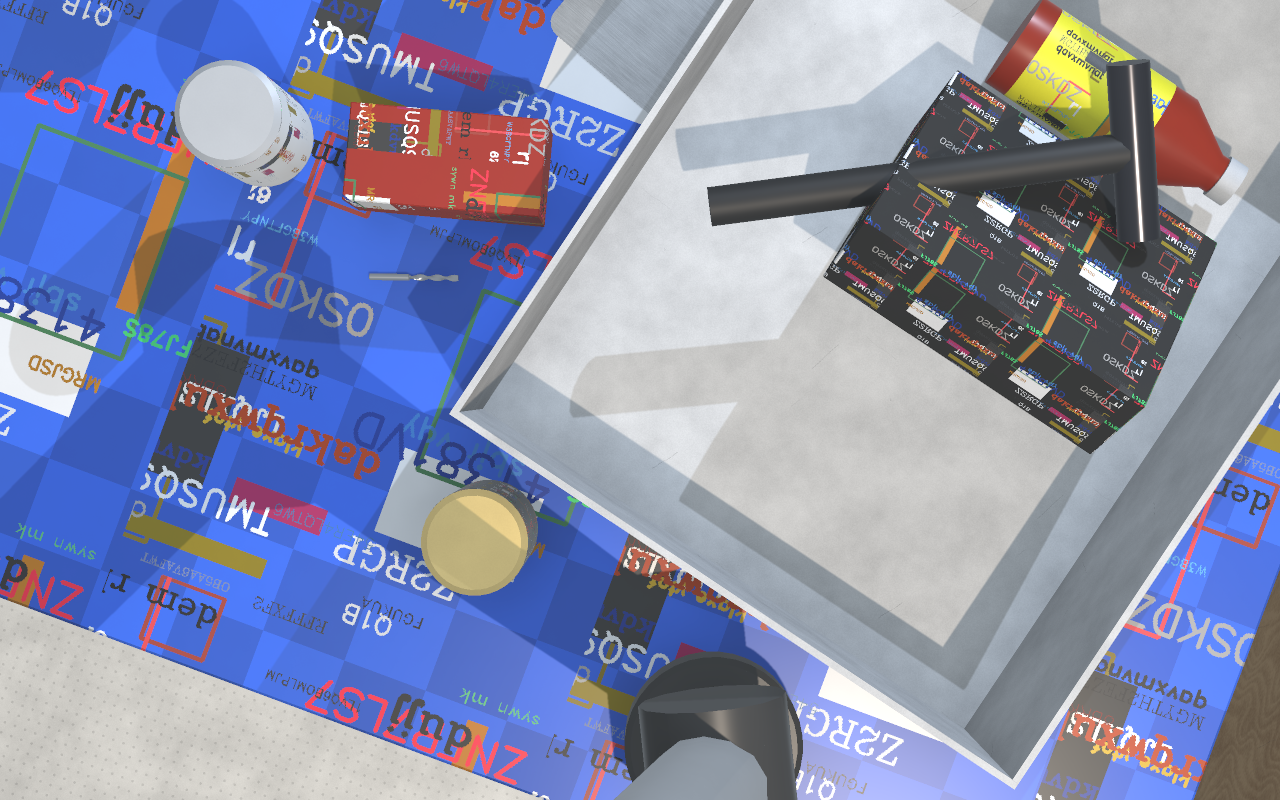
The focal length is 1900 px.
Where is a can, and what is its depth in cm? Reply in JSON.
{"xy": [479, 537], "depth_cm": 116.5}
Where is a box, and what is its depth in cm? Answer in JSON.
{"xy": [1023, 274], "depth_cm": 116.3}
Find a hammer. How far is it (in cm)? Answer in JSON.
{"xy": [989, 169], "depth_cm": 117.0}
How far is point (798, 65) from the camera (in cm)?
128.2
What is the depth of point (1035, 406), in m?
1.19
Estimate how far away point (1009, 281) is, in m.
1.16
